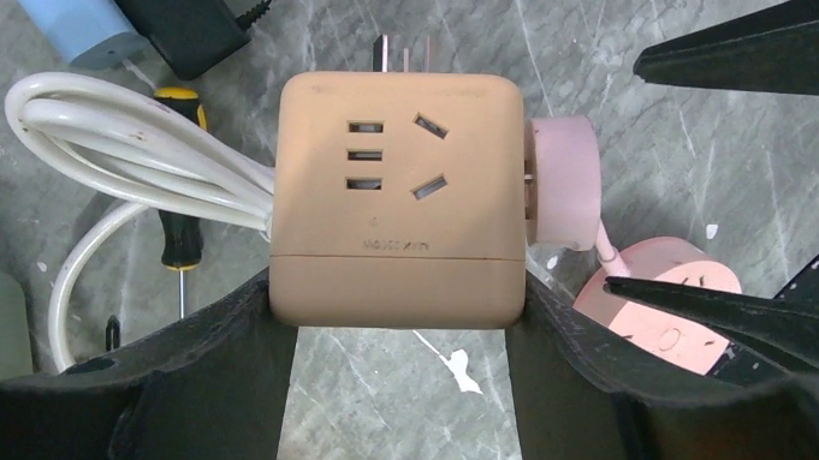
> Edge to edge, how wide is the tan socket cube?
The tan socket cube is roughly 5 cm across.
> How far away from the viewer does the tan socket cube sit?
The tan socket cube is at a depth of 11 cm.
